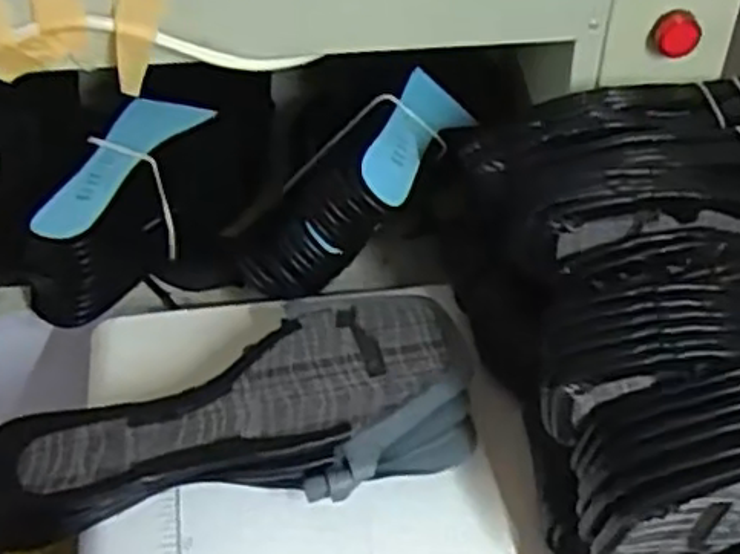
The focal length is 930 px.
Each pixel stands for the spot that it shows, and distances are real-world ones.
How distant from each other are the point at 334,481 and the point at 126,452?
117 mm

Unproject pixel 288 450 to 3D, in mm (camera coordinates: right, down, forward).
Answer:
(-45, 96, 513)

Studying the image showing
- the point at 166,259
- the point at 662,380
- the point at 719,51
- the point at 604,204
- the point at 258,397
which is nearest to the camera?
the point at 662,380

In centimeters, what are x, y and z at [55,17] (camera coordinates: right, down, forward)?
(-18.3, -15.1, 54.2)

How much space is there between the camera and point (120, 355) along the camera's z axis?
2.085 feet

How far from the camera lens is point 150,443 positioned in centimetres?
52.3

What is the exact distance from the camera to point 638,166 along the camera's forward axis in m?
0.52

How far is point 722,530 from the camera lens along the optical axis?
443mm

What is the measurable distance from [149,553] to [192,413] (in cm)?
8.4

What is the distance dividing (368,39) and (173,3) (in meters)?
0.12

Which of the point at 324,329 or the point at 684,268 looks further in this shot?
the point at 324,329

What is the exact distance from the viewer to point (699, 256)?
0.49m

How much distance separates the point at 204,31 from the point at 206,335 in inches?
8.28

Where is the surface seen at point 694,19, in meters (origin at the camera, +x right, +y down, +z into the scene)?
(0.199, -0.158, 0.566)

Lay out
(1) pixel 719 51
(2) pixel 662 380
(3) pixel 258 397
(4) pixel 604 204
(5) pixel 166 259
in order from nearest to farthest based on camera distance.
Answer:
1. (2) pixel 662 380
2. (4) pixel 604 204
3. (3) pixel 258 397
4. (1) pixel 719 51
5. (5) pixel 166 259

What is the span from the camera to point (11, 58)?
552 millimetres

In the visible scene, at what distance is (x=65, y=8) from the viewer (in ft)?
1.77

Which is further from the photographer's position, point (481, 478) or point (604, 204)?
point (481, 478)

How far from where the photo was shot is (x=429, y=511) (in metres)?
0.54

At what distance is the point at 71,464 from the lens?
0.51 meters

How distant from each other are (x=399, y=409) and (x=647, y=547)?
6.22 inches

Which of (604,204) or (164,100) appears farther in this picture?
(164,100)

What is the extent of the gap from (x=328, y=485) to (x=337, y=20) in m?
0.27
